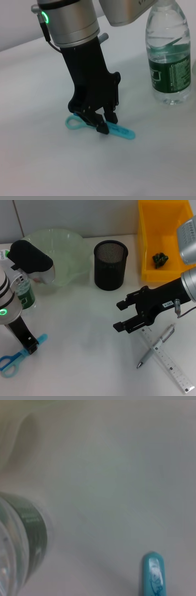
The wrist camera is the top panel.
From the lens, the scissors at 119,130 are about 0.361 m away.
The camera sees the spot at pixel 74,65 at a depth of 0.289 m.
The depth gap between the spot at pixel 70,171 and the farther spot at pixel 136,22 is 0.311 m.
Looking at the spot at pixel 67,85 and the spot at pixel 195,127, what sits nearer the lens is the spot at pixel 195,127.
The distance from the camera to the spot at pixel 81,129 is 0.395 m.
